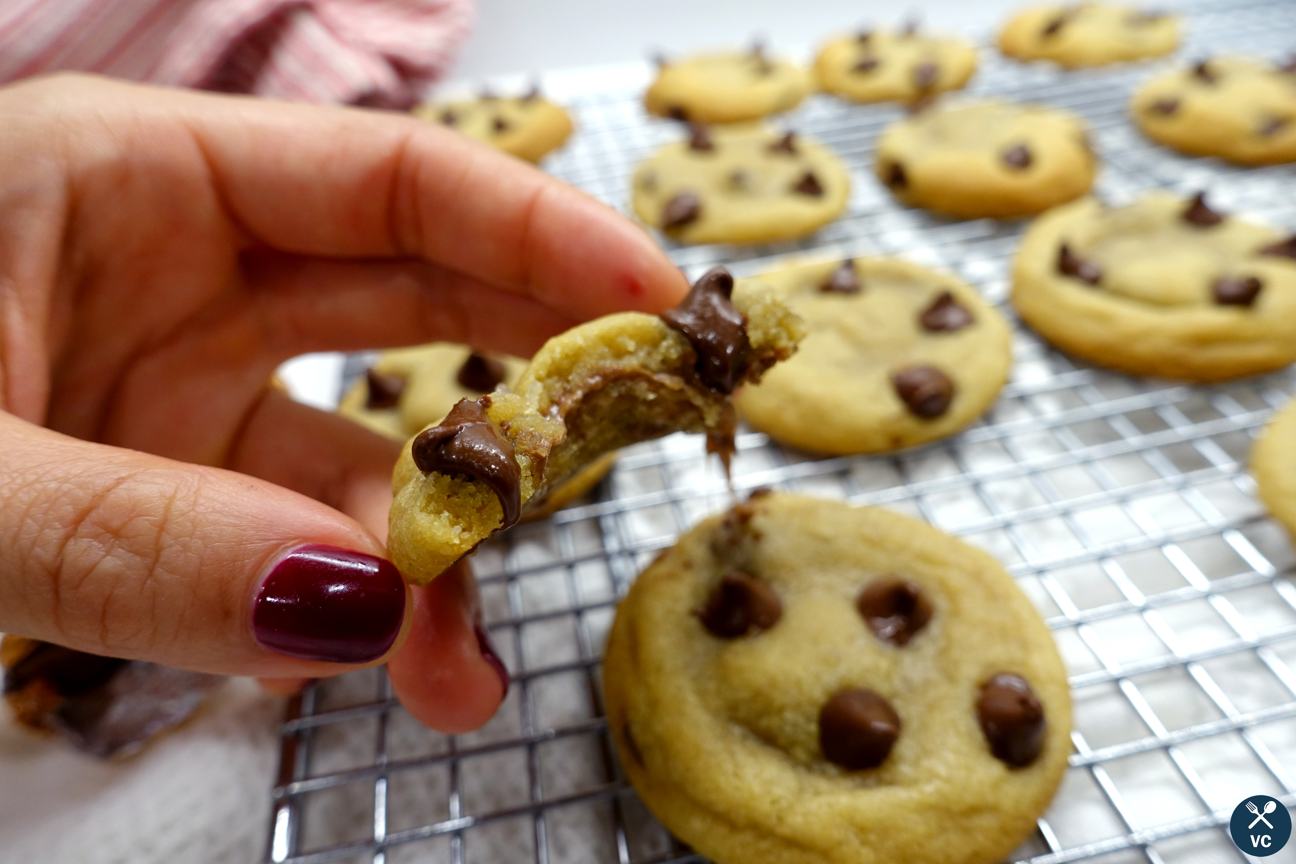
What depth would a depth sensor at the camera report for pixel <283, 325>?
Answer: About 16.7 centimetres.
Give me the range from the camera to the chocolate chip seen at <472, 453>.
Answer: About 9.3 centimetres.
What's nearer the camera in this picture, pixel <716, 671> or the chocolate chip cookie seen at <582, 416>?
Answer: The chocolate chip cookie seen at <582, 416>.
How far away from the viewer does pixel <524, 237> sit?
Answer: About 15.3 centimetres.
